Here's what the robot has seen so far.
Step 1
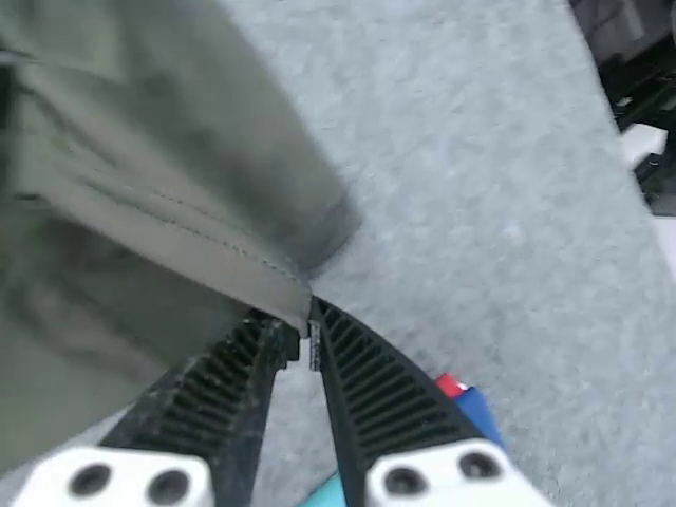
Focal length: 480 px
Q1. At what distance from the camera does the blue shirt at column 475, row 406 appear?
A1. 273 mm

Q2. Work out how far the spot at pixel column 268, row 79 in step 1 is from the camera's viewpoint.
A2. 259 mm

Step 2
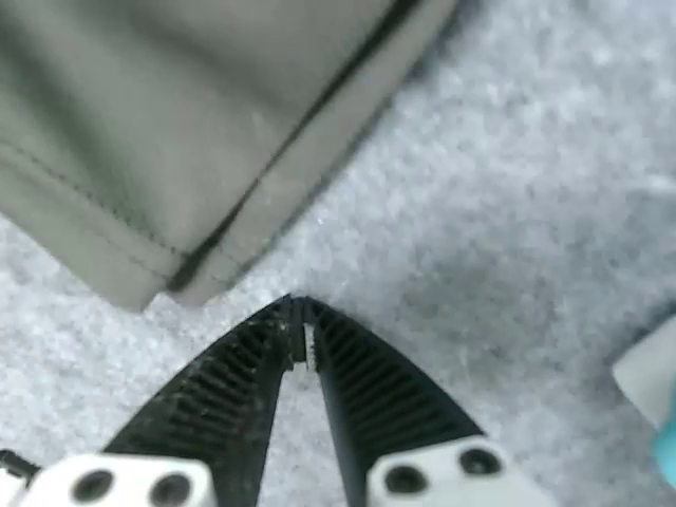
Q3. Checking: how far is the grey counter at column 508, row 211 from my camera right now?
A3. 101 mm

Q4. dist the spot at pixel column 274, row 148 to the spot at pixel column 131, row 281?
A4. 52 mm

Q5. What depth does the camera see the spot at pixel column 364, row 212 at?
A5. 106 mm

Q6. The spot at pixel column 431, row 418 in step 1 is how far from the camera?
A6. 90 mm

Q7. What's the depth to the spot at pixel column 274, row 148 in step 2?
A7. 100 mm

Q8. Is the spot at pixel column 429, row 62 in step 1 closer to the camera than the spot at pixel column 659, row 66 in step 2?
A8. no

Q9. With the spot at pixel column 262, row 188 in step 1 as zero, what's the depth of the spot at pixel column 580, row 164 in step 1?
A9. 85 mm

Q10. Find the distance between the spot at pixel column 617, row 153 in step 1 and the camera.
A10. 346 mm

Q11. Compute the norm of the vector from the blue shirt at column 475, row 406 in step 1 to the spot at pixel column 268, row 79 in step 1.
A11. 215 mm

